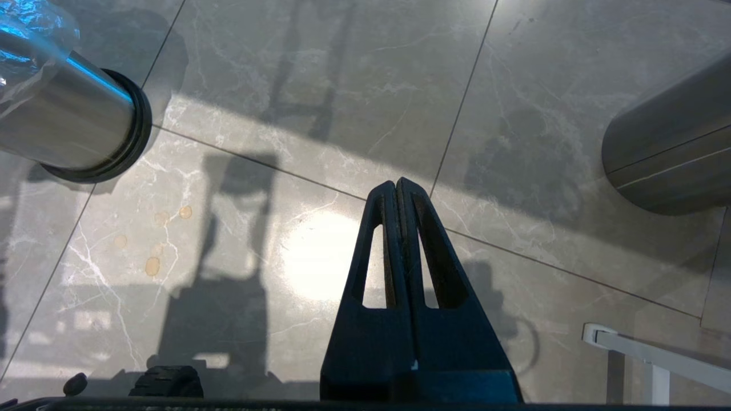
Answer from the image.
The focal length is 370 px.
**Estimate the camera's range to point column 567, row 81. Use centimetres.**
68.8 centimetres

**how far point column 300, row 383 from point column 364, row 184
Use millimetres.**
361 millimetres

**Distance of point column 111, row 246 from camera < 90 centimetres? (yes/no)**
yes

